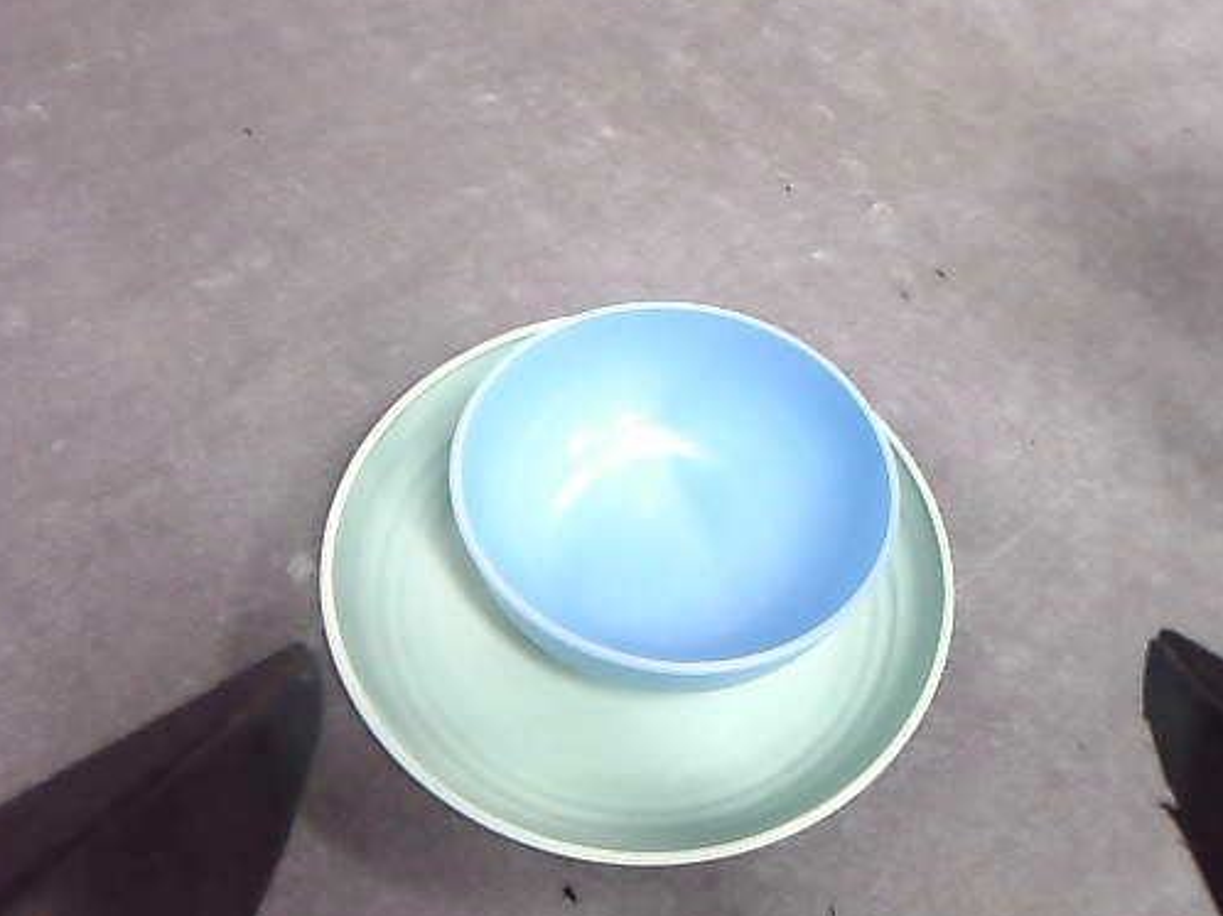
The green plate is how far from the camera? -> 320 mm
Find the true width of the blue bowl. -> 133 mm
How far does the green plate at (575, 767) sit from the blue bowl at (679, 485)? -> 110 mm
